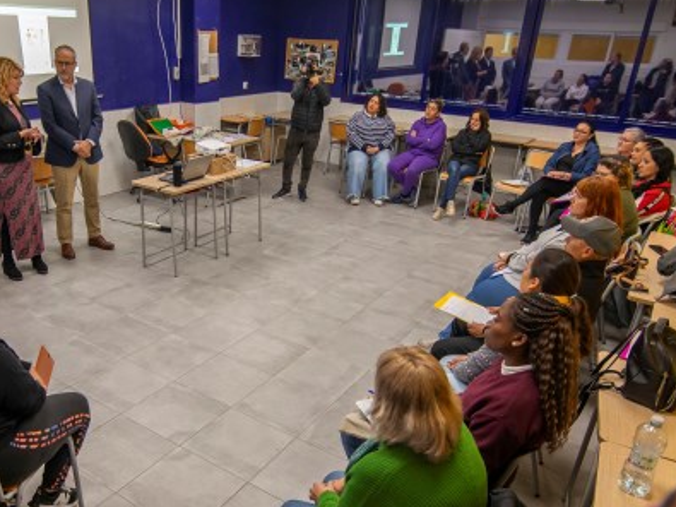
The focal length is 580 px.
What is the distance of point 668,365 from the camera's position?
7.81 feet

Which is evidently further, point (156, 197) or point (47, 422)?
point (156, 197)

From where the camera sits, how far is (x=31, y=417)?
2047 millimetres

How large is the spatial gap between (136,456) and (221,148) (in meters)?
3.79

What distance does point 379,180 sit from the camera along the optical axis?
7.76m

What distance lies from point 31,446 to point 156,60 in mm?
6599

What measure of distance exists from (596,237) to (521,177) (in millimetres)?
4759

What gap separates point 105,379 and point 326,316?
5.83ft

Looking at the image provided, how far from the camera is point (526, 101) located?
8561 millimetres

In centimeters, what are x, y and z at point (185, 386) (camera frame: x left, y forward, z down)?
(95, 346, 82)

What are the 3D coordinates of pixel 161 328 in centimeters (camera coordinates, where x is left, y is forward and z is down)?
(130, 410, 55)

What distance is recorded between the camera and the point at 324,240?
6220mm

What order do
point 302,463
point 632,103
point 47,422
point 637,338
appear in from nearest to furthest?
1. point 47,422
2. point 637,338
3. point 302,463
4. point 632,103

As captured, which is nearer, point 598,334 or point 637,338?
point 637,338

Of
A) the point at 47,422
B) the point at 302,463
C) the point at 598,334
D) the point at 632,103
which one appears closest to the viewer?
the point at 47,422

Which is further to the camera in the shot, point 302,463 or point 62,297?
point 62,297

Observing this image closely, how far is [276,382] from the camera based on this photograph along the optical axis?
3.62m

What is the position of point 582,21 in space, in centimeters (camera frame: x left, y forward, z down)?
(-415, 1105, -401)

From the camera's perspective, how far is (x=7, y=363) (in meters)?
1.90

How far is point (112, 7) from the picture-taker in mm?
6773

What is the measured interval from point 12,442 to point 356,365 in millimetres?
2344

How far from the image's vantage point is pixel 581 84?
334 inches

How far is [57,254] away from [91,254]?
0.32 meters
